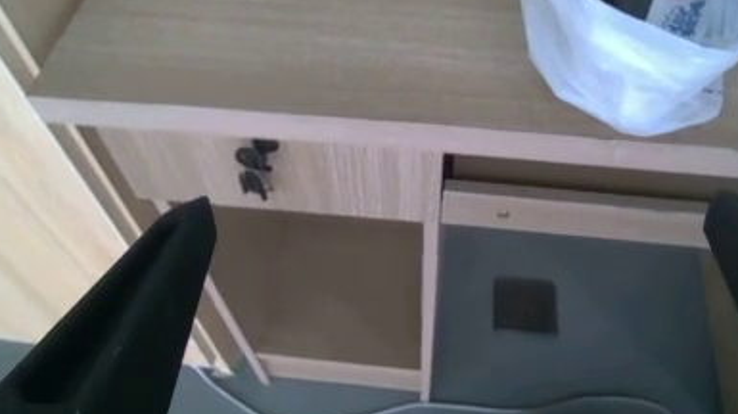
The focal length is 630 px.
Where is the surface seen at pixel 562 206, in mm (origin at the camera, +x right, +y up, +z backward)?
(168, 0, -547)

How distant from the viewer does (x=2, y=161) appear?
25.10 inches

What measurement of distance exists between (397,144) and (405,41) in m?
0.096

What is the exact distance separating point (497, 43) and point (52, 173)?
43.9 centimetres

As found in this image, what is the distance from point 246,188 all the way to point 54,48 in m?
0.187

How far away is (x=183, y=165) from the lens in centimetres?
56.8

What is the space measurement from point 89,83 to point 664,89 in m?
0.416

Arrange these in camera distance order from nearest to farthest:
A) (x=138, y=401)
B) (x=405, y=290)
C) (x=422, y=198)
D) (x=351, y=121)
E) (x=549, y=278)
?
(x=138, y=401) < (x=351, y=121) < (x=422, y=198) < (x=405, y=290) < (x=549, y=278)

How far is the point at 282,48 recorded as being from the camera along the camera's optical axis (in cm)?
52.2

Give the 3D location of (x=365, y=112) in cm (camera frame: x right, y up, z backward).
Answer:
(-0.2, 6.9, -47.5)

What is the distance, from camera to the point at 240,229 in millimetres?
898

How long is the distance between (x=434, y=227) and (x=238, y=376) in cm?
63.3

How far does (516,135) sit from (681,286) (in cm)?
88.2

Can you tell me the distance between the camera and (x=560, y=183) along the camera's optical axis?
55.2 cm

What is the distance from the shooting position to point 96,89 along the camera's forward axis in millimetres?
502

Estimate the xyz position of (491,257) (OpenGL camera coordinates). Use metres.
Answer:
(0.240, -0.100, -1.228)

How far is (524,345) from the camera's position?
1.118 m

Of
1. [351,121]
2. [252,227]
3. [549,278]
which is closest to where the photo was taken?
[351,121]

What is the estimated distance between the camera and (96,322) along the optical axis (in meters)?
0.098

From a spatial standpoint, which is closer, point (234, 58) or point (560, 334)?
point (234, 58)

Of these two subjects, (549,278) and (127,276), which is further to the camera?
(549,278)

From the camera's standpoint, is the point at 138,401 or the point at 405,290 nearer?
the point at 138,401

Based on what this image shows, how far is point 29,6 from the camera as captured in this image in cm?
53.0
